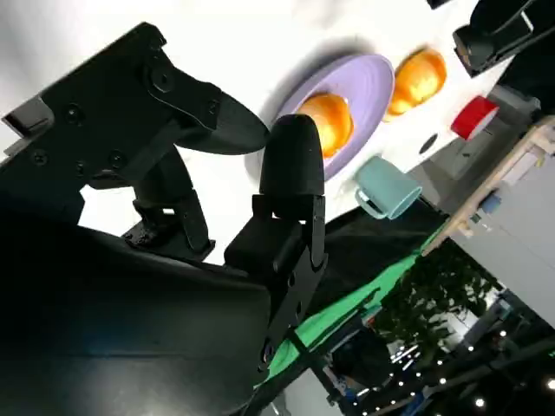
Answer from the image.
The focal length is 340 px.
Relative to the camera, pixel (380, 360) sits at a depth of 3.110 m.
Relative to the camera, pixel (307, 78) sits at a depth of 0.330 m.
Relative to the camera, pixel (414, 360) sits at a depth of 4.305 m.
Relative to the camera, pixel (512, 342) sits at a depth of 4.329 m.
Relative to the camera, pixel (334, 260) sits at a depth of 1.061 m.
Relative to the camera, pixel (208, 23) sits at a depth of 0.225 m.
